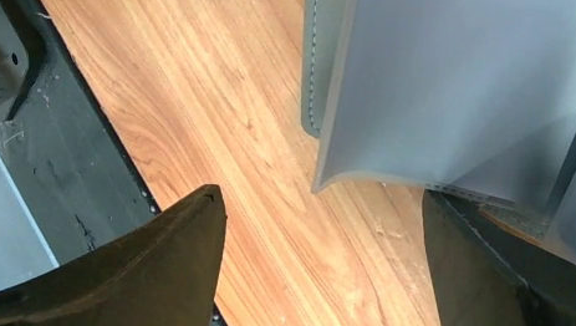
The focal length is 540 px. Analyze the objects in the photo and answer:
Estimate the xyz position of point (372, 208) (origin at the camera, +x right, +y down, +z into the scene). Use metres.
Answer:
(0.027, 0.014, 0.165)

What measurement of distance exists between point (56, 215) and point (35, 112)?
0.202ft

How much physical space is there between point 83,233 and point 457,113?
246 millimetres

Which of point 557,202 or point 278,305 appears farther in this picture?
point 278,305

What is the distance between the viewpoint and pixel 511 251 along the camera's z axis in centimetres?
9.2

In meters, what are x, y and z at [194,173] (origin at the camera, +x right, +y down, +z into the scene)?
(-0.037, 0.004, 0.222)

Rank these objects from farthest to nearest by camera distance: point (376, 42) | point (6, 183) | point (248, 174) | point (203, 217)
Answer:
point (6, 183) → point (248, 174) → point (203, 217) → point (376, 42)

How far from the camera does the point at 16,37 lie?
0.27 meters

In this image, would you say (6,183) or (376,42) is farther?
(6,183)

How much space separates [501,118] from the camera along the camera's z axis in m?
0.11

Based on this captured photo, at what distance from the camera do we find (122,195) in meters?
0.26

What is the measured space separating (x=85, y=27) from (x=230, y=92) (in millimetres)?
93

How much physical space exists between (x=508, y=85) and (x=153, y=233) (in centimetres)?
7.7

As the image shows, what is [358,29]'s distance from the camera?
0.326 feet

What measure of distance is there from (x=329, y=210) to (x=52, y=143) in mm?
183

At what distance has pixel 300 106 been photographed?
0.520 feet

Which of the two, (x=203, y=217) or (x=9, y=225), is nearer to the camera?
(x=203, y=217)

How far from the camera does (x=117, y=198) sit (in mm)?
268

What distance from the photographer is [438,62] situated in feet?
0.34

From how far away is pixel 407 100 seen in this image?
0.11 m

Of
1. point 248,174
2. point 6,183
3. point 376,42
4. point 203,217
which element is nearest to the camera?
point 376,42

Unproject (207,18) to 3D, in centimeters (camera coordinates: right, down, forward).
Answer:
(-2.8, -5.1, 18.7)

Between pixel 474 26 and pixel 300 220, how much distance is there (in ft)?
0.35
